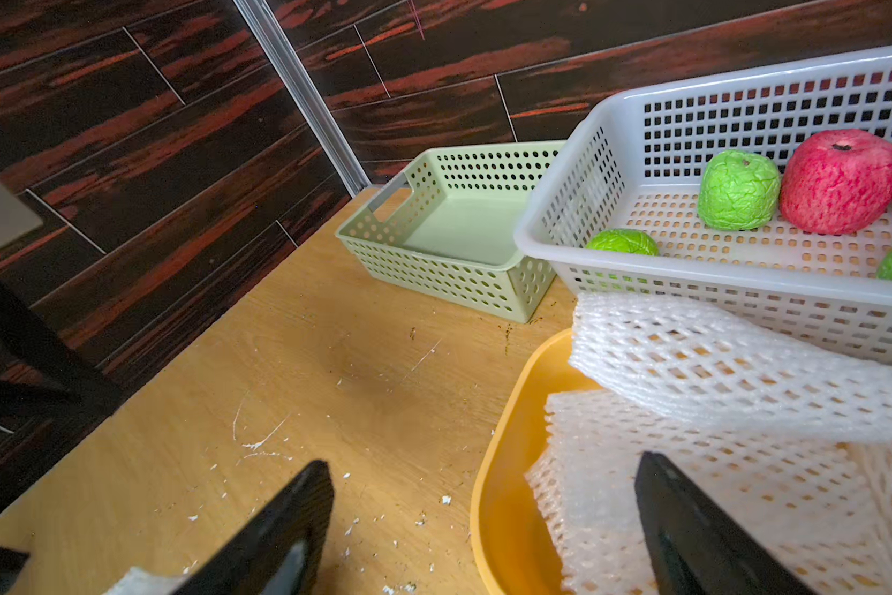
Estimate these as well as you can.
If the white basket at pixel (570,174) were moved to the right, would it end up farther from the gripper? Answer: yes
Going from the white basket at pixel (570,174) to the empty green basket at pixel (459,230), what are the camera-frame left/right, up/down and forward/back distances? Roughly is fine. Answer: 5 in left, 1 in down and 7 in forward
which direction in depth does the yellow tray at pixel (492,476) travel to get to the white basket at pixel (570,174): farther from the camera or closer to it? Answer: farther
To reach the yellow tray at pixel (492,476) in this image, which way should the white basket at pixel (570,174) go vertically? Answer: down
